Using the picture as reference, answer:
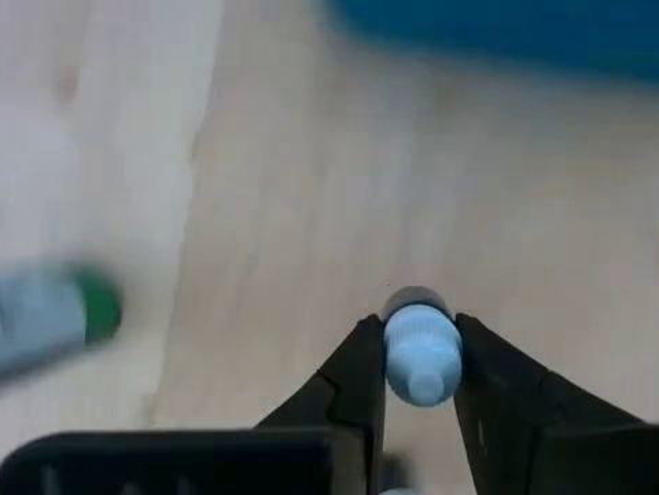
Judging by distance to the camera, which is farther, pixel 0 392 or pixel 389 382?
pixel 0 392

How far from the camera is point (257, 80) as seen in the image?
158 millimetres

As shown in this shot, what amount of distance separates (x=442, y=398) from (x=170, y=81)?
5.49 inches

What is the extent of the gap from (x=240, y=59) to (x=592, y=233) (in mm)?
139

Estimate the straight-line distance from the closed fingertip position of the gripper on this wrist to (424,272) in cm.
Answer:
5.0

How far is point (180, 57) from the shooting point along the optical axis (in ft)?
0.525

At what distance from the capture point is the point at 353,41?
15.6cm

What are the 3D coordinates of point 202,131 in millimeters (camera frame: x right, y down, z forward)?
(-44, -40, 160)

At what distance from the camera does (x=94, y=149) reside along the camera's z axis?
162mm

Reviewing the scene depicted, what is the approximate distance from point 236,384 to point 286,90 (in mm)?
104

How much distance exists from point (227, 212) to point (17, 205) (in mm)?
72

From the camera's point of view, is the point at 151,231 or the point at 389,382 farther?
the point at 151,231

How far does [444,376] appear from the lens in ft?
0.260

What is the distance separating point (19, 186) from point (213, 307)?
0.079 metres

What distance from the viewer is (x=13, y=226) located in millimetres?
163

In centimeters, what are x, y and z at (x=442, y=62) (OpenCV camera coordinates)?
(4.0, -6.5, 15.4)

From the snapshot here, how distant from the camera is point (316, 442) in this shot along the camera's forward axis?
3.5 centimetres

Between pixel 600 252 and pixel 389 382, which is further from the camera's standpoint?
pixel 600 252

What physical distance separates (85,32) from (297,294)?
0.117 metres

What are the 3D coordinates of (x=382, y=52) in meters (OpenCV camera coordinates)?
(0.019, -0.068, 0.155)

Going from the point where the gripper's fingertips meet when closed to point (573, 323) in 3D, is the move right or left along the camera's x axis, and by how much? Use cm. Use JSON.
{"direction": "right", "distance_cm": 6.7}

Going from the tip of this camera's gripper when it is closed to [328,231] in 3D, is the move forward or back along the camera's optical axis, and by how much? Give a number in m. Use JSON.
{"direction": "forward", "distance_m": 0.049}

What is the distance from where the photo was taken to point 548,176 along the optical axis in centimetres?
15.2

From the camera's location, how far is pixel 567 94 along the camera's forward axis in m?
0.151

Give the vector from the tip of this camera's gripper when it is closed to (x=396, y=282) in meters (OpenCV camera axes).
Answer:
(0.003, -0.008, 0.048)
